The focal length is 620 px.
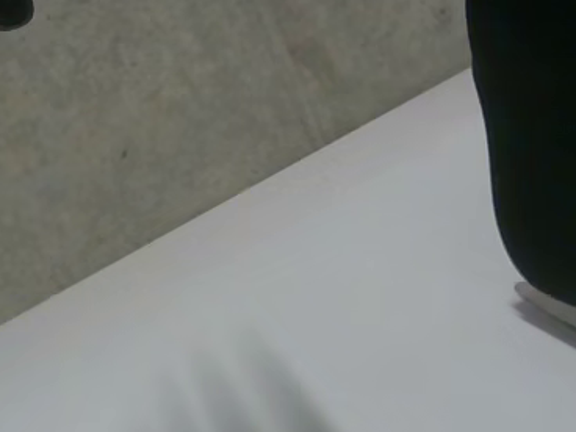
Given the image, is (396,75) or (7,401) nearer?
(7,401)

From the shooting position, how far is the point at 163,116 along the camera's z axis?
2.161 feet

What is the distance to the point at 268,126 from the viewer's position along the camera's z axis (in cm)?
70.2

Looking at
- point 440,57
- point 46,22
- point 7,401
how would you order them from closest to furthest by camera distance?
point 7,401 < point 46,22 < point 440,57

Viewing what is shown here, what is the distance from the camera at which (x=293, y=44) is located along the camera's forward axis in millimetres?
692

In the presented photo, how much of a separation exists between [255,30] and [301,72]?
0.236 feet

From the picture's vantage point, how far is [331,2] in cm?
69.7

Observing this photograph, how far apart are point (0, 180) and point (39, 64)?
0.413ft

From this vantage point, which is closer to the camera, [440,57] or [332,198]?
[332,198]

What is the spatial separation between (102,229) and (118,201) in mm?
35

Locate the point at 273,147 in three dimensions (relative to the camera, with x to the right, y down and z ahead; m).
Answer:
(-0.018, -0.079, 0.709)

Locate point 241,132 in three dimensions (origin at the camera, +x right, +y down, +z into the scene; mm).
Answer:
(-53, -95, 693)

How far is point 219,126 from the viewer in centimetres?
68.3

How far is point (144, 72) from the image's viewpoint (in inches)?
25.27

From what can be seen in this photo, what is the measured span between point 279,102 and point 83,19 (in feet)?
0.760

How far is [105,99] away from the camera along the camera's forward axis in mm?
634

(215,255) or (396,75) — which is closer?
(215,255)

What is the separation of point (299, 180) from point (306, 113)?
0.342 ft

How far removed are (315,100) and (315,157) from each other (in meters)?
0.068

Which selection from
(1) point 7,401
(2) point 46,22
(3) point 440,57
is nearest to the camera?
(1) point 7,401

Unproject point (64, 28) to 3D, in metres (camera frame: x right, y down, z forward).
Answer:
(-0.228, -0.192, 0.605)

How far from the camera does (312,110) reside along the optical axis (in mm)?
717

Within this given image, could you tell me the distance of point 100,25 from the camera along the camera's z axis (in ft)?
2.024
